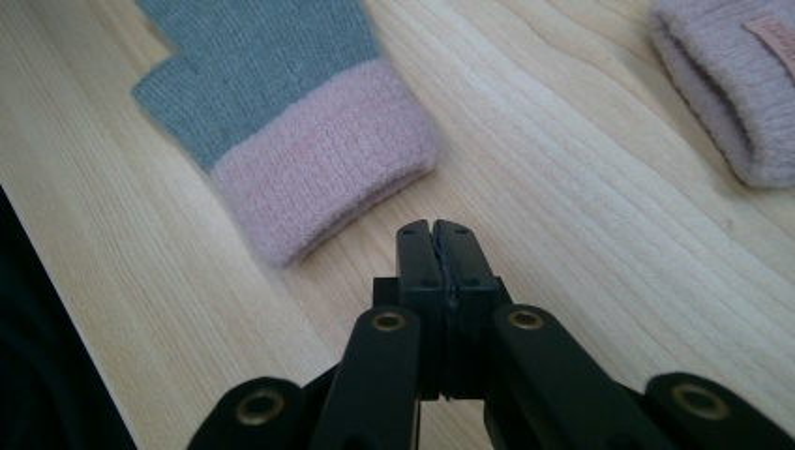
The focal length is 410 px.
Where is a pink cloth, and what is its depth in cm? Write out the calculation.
Location: (345, 147)
Edges: (239, 219), (413, 102)
Apparent size = √((413 − 239)² + (219 − 102)²) = 210 px
Actual size ≈ 7.8 cm
Distance from the camera = focal length × actual size / apparent size = 410 × 7.8 / 210 = 15.2 cm
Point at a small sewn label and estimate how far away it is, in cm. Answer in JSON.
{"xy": [765, 27], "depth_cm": 13.9}
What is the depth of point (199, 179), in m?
0.176
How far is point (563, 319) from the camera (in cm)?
14.4
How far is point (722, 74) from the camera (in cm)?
13.6
